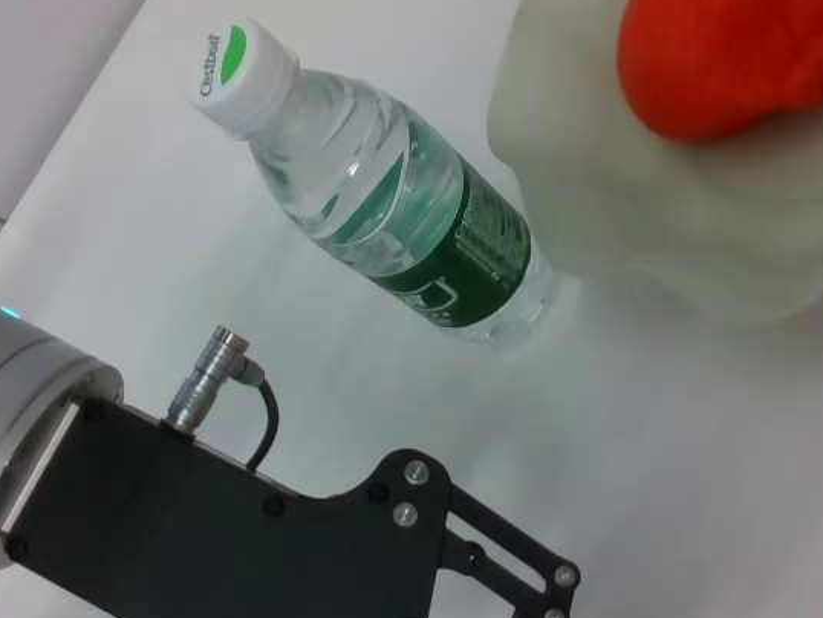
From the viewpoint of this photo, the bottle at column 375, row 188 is 31.4 cm away.
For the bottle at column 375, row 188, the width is 5.7 cm.
